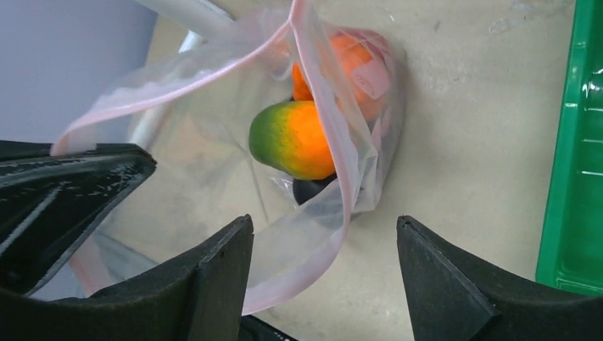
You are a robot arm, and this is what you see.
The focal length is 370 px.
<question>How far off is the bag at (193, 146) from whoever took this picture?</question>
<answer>about 54.5 cm</answer>
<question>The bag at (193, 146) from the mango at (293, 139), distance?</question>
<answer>about 31.2 cm</answer>
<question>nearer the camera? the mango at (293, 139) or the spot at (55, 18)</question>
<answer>the mango at (293, 139)</answer>
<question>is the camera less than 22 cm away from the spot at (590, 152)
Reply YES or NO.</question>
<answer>NO</answer>
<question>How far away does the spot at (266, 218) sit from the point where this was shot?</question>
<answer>about 46.1 cm</answer>
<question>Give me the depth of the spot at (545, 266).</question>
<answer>about 24.8 cm</answer>
